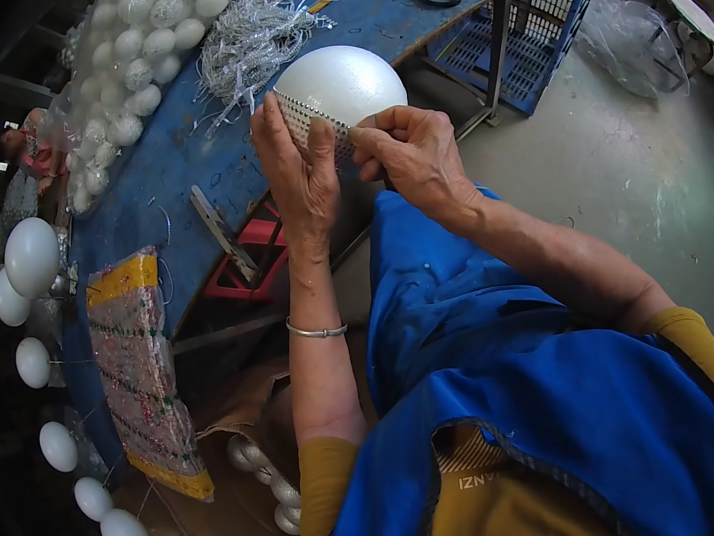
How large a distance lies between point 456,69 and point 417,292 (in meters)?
1.00

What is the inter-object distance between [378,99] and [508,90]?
3.335ft

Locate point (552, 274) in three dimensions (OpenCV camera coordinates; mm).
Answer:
(166, 4, 222)

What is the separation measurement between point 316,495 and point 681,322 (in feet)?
1.10

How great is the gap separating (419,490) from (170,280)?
1.776 feet

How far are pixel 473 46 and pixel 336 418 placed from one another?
1.34m

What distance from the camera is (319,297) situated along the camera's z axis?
0.28 meters

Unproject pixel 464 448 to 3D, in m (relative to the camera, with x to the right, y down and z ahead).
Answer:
(0.072, 0.128, 0.177)

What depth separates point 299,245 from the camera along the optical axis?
0.879ft

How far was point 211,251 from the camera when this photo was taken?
466 millimetres

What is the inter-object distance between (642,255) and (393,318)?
1.05 metres

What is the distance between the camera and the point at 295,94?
233 millimetres

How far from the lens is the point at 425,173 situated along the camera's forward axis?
200 mm

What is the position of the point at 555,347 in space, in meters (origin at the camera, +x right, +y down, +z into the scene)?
(0.146, 0.059, 0.186)

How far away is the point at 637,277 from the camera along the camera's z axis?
7.48 inches

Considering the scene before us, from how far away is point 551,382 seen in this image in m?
0.16

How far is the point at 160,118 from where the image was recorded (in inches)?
21.90

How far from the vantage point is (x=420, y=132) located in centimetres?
20.9
